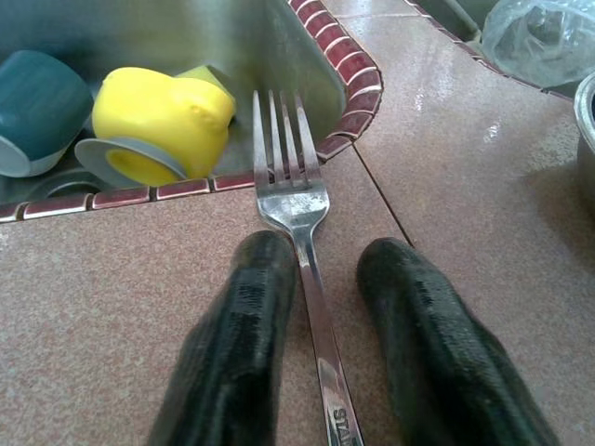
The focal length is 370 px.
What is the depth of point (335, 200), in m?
0.128
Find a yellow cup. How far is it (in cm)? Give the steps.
Location: (178, 116)
Endpoints: (92, 117), (226, 140)
Apparent size = √((226 − 92)² + (140 − 117)²) = 136 px
Physical size ≈ 9.9 cm
Depth = focal length × physical size / apparent size = 370 × 9.9 / 136 = 26.9 cm
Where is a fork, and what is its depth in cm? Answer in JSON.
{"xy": [294, 203], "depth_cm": 12.2}
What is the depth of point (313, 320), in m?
0.096
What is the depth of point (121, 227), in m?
0.114
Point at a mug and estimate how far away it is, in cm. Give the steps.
Location: (46, 101)
Endpoints: (46, 55), (46, 171)
Apparent size = 171 − 55 = 116 px
Physical size ≈ 10.2 cm
Depth = focal length × physical size / apparent size = 370 × 10.2 / 116 = 32.5 cm
